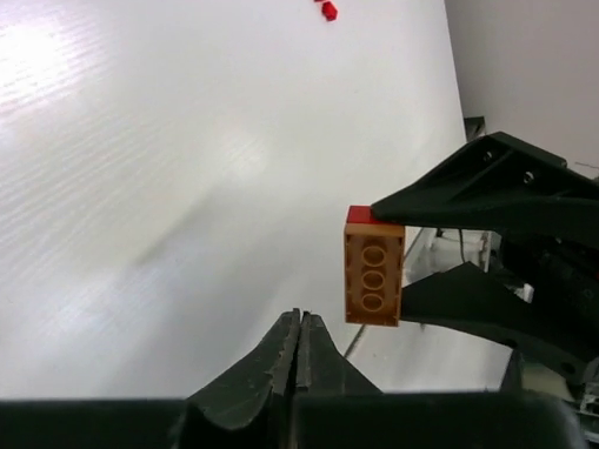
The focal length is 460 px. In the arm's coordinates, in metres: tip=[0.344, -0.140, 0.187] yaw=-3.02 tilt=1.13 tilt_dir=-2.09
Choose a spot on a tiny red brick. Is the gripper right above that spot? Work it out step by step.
Tiny red brick: at (328, 9)
Spot straight below the gripper: (52, 288)
Gap right in the picture: about 0.258 m
Gap up in the picture: about 0.252 m
Picture right, in the arm's axes = (cos(yaw), sin(yaw)) = (cos(-3.02), sin(-3.02)) = (-0.993, -0.121)
Picture up, in the arm's axes = (-sin(yaw), cos(yaw)) = (0.121, -0.993)
Move = gap right * picture right + gap up * picture up = 0.258 * (-0.993, -0.121) + 0.252 * (0.121, -0.993) = (-0.226, -0.281) m
New position = tip + move = (0.344, -0.140) + (-0.226, -0.281) = (0.118, -0.421) m
Length of the move = sqrt((-0.226)^2 + (-0.281)^2) = 0.361 m
Lined up (within 0.02 m)? 0.361 >= 0.02, so no
